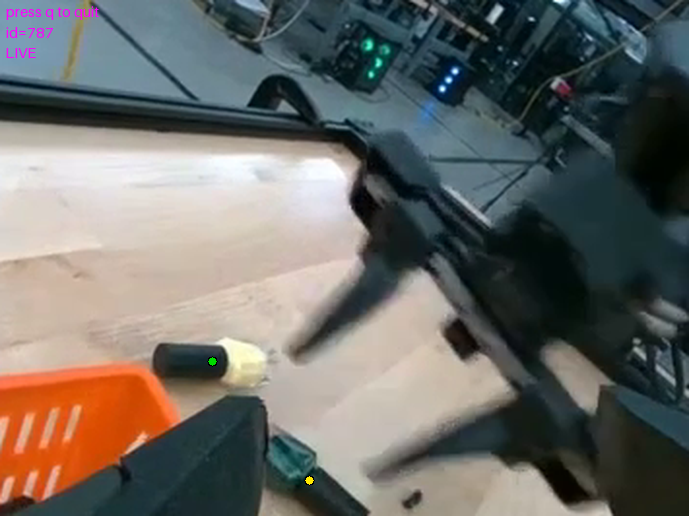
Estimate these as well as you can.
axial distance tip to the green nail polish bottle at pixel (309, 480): 13.5 centimetres
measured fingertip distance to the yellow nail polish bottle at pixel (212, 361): 20.2 centimetres
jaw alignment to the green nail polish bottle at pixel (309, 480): left: 3.8 centimetres; down: 11.4 centimetres
